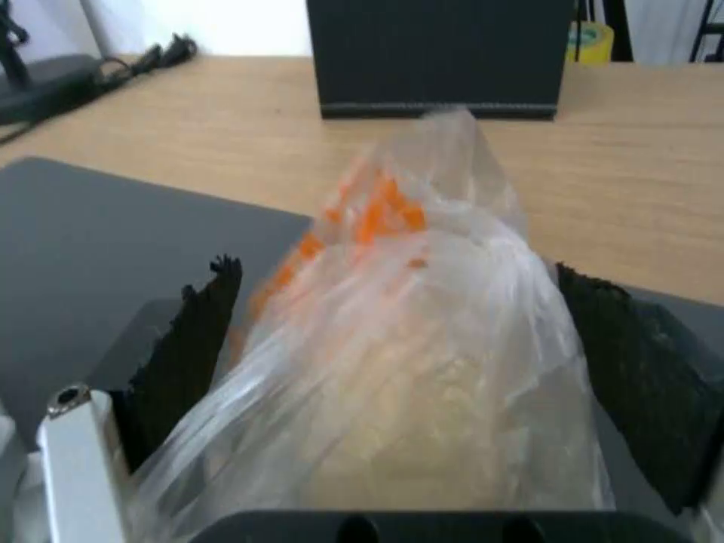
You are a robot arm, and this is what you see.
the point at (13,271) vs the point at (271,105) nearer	point at (13,271)
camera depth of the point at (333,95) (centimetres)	33.3
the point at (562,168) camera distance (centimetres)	26.3
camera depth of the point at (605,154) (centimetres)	27.0
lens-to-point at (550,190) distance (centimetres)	24.9
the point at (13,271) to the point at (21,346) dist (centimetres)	7.6
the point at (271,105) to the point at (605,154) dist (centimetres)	31.7
